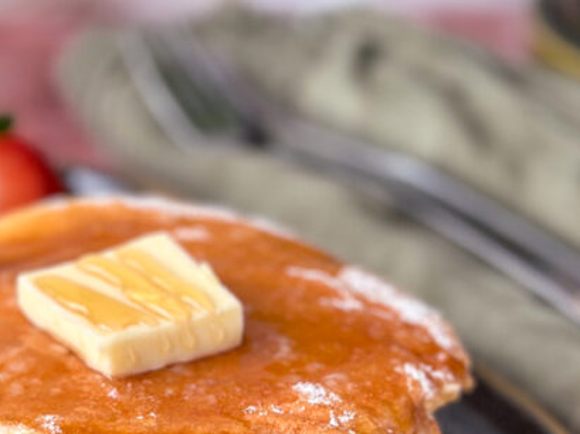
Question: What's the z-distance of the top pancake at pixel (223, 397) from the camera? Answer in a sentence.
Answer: The top pancake at pixel (223, 397) appears at a camera distance of 13.5 inches.

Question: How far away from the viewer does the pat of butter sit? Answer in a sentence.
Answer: The pat of butter is at a depth of 13.9 inches.

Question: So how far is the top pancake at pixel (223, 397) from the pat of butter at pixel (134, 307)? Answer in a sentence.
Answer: The real-world distance between the top pancake at pixel (223, 397) and the pat of butter at pixel (134, 307) is approximately 0.8 inches.

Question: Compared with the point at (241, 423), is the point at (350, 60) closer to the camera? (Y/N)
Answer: N.

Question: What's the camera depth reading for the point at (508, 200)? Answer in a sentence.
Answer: Looking through the camera, the point at (508, 200) is about 19.0 inches away.

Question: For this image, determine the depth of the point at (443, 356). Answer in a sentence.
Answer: Along the camera's viewing axis, the point at (443, 356) is 14.3 inches out.

